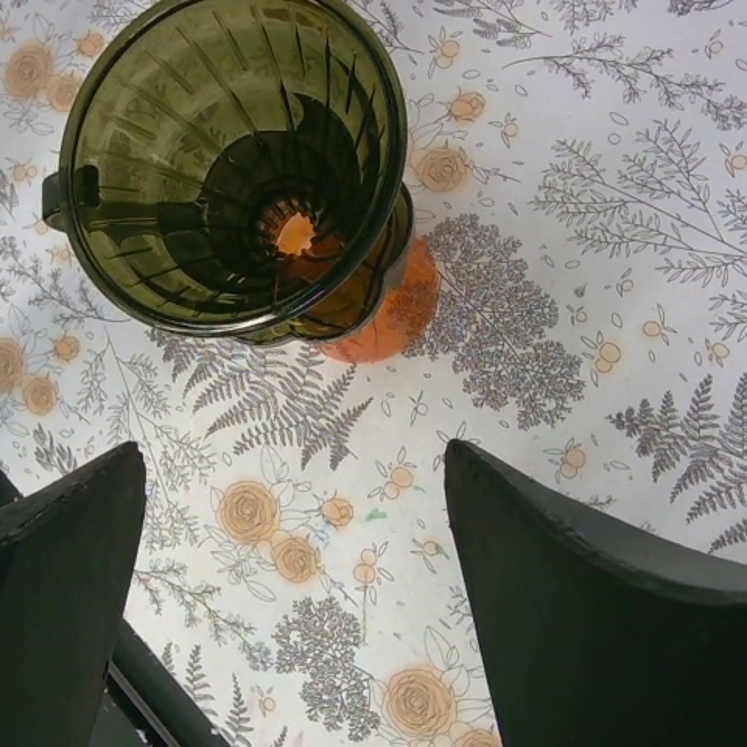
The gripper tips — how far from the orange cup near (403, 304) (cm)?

23.1

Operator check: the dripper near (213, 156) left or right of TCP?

left

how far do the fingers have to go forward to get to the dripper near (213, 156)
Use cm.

12.4

